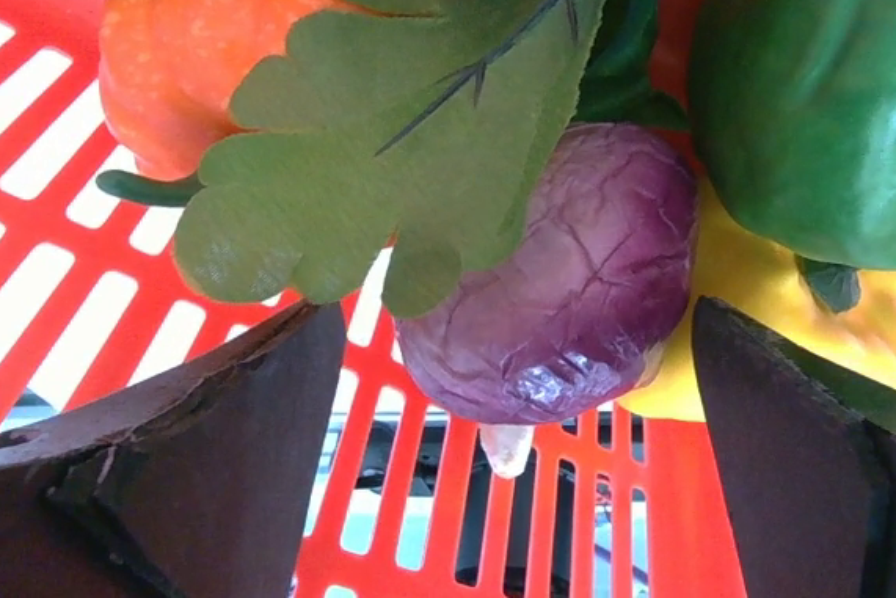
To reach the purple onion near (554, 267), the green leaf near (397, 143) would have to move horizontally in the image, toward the right.
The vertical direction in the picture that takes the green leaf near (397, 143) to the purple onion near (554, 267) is down.
